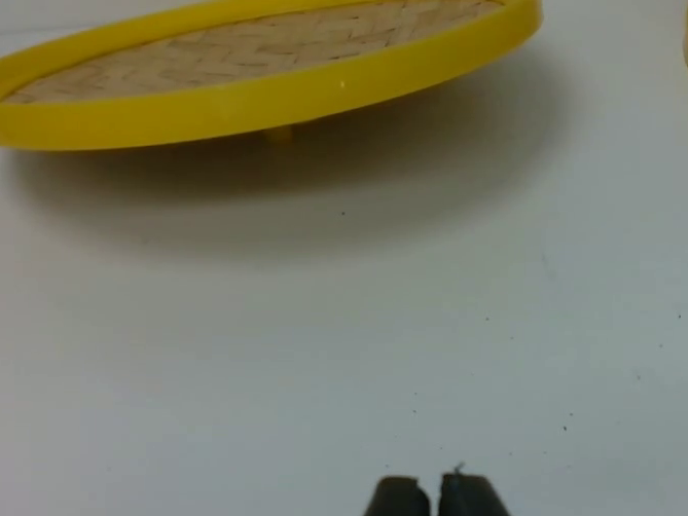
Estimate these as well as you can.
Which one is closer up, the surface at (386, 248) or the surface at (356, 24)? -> the surface at (386, 248)
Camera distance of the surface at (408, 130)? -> approx. 44.1 cm
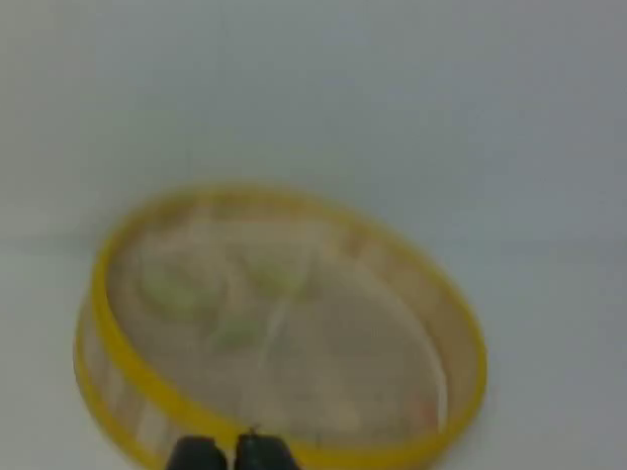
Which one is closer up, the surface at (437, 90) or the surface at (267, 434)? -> the surface at (267, 434)
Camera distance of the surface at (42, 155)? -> approx. 58.8 cm
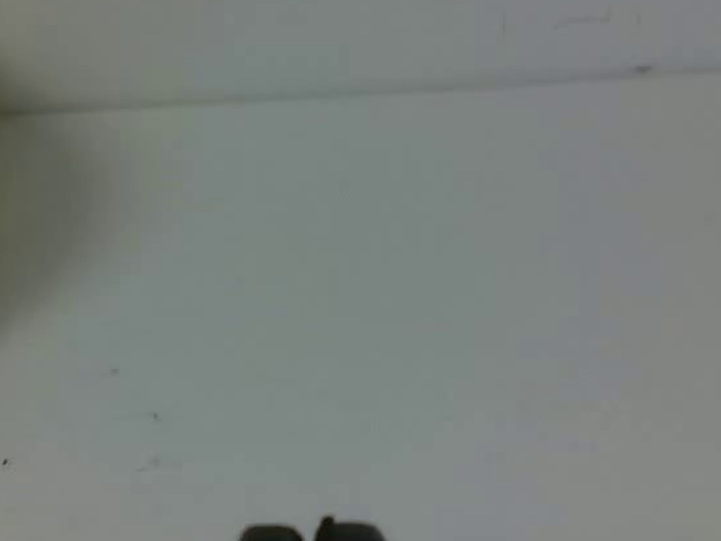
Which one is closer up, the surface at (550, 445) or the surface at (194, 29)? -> the surface at (550, 445)
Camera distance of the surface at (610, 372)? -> approx. 39.6 cm
